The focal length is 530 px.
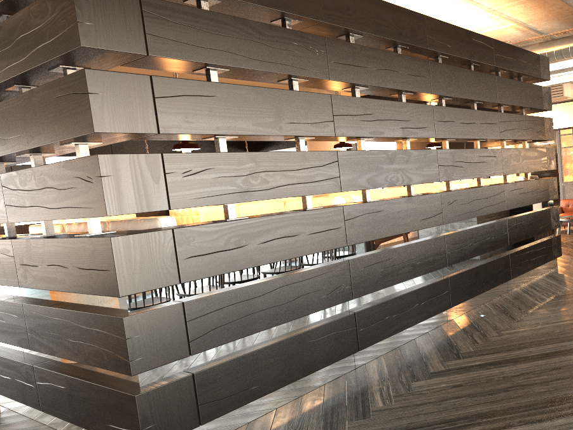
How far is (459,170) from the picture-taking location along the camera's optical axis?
477 cm

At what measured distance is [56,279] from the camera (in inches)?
134

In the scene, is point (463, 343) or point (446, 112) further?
point (446, 112)

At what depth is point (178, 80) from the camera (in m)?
3.09

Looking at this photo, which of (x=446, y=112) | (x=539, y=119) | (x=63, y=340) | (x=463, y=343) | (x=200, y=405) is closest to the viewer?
(x=200, y=405)

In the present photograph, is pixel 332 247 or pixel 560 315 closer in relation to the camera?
pixel 332 247

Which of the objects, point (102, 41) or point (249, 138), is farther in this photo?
point (249, 138)

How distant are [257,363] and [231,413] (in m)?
0.30

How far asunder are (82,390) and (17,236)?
1.25 metres

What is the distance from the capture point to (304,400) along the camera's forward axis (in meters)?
3.50

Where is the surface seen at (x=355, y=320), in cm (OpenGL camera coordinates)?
(48, -76, -384)

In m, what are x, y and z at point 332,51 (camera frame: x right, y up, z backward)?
(0.31, 1.14, -3.79)

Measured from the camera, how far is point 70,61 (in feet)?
10.2

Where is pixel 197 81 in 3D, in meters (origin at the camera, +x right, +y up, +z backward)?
(-0.45, 0.71, -3.16)

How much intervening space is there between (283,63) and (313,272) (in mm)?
1341

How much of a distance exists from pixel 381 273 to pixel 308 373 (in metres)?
0.94

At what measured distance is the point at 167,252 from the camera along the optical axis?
9.92ft

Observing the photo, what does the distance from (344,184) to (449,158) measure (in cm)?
139

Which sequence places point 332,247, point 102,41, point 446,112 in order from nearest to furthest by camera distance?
point 102,41, point 332,247, point 446,112

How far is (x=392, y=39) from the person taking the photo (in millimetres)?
4208

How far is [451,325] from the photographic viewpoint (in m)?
4.54

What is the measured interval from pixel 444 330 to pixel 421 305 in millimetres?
351

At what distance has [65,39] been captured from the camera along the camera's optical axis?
2928 millimetres
